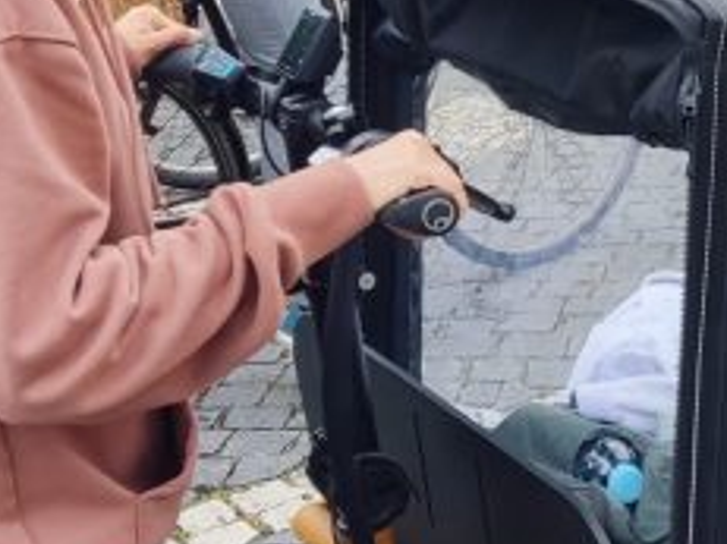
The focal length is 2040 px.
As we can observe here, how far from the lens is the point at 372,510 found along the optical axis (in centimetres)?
224

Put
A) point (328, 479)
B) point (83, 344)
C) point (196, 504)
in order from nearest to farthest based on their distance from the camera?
point (83, 344) < point (328, 479) < point (196, 504)

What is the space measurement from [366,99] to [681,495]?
32.5 inches

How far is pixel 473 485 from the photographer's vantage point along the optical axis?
231cm

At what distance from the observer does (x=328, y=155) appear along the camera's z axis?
1.94 m

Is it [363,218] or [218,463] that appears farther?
[218,463]

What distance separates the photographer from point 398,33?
8.26 ft

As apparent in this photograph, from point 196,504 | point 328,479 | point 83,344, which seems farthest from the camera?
point 196,504

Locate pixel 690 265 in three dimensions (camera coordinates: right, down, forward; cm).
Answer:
(31, -1, 191)

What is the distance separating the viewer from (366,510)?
2232 mm

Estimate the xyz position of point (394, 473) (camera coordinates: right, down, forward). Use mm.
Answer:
(35, 218, 2234)

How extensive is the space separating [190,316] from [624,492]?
0.82 m

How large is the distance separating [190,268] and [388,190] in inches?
8.8

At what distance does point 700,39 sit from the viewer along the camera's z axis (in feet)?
6.02

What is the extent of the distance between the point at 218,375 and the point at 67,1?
1.10 ft

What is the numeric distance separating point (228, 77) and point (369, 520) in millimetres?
502

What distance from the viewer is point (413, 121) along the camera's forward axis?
2.63 m

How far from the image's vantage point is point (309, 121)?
210cm

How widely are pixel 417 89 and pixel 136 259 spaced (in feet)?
3.30

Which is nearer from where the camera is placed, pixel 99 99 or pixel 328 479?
pixel 99 99

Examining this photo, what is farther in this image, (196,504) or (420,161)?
(196,504)

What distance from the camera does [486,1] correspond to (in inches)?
91.2

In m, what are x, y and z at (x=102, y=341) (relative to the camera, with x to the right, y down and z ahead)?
(-0.20, 0.05, 1.62)
